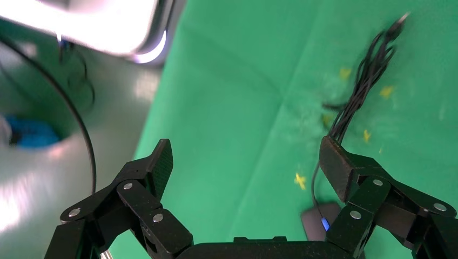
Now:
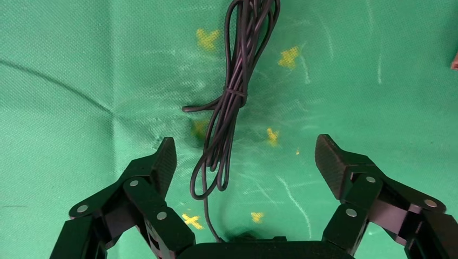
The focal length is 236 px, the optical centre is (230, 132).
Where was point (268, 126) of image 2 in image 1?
[365, 129]
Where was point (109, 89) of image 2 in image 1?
[287, 87]
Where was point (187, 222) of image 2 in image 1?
[295, 182]
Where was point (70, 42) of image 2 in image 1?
[279, 61]
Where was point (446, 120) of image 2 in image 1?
out of view
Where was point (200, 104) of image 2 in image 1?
[330, 105]
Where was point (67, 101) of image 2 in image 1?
[265, 87]
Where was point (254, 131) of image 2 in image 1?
[356, 130]
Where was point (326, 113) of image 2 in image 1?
[403, 129]
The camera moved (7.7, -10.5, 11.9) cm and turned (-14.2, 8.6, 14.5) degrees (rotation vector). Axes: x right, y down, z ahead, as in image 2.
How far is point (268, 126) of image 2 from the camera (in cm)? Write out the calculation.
In image 1: (365, 129)
Lens distortion: small
Corrected for the turn = (365, 129) rotated by (14.2, -8.6, -14.5) degrees = (315, 43)
Parallax in y = 43 − 126 = -83 px
Pixels from centre = 43 − 132 = -89 px
Depth = (focal length × move down − pixels from centre × move ahead) / parallax = (236 × (-10.5) − (-89) × 11.9) / (-83) = (-2478 − (-1059.1)) / (-83) = -1418.9 / (-83) = 17.1 cm
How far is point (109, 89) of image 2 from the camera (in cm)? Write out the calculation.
In image 1: (287, 87)
Lens distortion: small
Corrected for the turn = (287, 87) rotated by (14.2, -8.6, -14.5) degrees = (233, 15)
Parallax in x = 233 − 109 = 124 px
Pixels from centre = 233 − 230 = 3 px
Depth = (focal length × move right − pixels from centre × move ahead) / parallax = (236 × 7.7 − 3 × 11.9) / 124 = (1817.2 − 35.7) / 124 = 1781.5 / 124 = 14.4 cm
